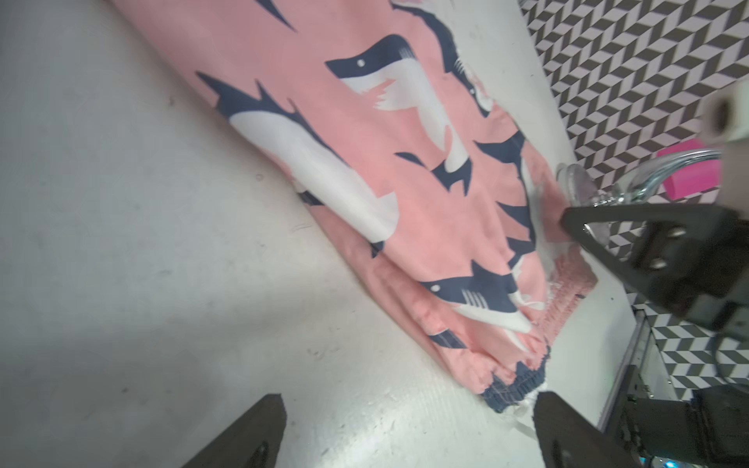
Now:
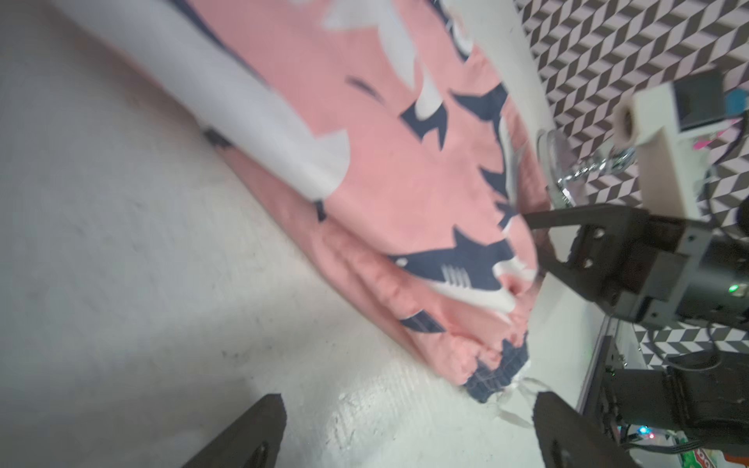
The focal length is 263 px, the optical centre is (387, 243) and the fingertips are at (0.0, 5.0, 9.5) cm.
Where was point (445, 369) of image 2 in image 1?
[465, 380]
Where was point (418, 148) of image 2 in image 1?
[446, 198]
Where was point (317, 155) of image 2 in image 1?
[379, 211]
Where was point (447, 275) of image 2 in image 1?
[467, 298]
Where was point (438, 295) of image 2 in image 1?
[461, 316]
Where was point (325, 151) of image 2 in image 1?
[384, 207]
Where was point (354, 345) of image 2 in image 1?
[395, 353]
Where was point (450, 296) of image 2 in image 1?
[470, 317]
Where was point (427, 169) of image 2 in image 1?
[452, 215]
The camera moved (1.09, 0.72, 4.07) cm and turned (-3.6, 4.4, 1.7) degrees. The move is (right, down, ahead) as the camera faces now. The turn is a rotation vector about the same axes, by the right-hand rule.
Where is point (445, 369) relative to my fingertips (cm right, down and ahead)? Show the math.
Match in image 1: (465, 380)
Lens distortion: small, but non-square pixels can throw off triangulation
Estimated depth ≈ 14.2 cm
Right of the camera ≈ 3.1 cm
Down from the camera ≈ 6.4 cm
Offset = (right, down, depth) − fingertips = (3.1, 6.4, 14.2) − (0.0, 5.0, 9.5) = (3.1, 1.4, 4.7) cm
Would the fingertips close on that exact spot? no
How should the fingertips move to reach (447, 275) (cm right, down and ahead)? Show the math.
Match in image 1: (467, 298)
Lens distortion: small
Corrected for the turn = (467, 298) rotated by (3.6, -4.4, -1.7) degrees = (446, 278)
Parallax in y = 278 − 275 = 3 px, too small to triangulate
Estimated depth ≈ 12.3 cm
Right of the camera = (x − centre x) × depth ÷ focal length = (447 − 387) × 12.3 ÷ 263 = 2.8 cm
Down from the camera = (y − centre y) × depth ÷ focal length = (275 − 243) × 12.3 ÷ 263 = 1.5 cm
Offset = (right, down, depth) − fingertips = (2.8, 1.5, 12.3) − (0.0, 5.0, 9.5) = (2.8, -3.5, 2.8) cm
Would the fingertips close on that exact spot? no
